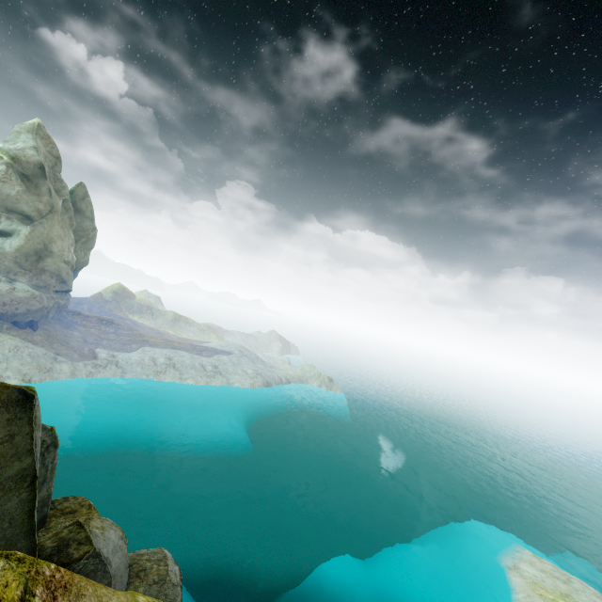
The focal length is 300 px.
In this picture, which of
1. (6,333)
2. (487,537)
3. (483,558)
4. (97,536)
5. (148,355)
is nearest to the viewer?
(97,536)

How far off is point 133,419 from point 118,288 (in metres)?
46.4

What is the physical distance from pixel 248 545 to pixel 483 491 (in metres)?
47.1

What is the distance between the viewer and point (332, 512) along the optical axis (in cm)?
3872

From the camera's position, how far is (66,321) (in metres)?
46.1

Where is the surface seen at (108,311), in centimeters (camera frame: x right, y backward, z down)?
(-4094, -6406, 230)

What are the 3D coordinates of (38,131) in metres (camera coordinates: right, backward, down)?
(-40.72, -46.62, -26.30)

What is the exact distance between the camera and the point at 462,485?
55.6m

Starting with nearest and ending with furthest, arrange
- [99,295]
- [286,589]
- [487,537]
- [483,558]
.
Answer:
[483,558], [487,537], [286,589], [99,295]

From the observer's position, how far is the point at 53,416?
30.0 meters

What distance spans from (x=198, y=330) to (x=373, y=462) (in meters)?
49.0

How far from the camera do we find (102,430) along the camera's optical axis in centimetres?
3148

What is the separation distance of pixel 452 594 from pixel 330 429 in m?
39.3

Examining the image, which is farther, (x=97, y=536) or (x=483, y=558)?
(x=483, y=558)

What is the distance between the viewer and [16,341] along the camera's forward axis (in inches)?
1377

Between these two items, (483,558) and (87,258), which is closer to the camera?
(483,558)

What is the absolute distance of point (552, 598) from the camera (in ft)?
62.9

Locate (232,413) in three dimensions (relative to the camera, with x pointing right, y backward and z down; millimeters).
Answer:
(-9509, -41969, 15673)

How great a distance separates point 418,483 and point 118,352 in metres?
53.2

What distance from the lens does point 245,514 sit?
33.9 m

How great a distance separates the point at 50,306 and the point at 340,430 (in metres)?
50.8

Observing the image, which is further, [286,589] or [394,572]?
[286,589]

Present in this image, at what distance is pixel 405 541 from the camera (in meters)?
36.6
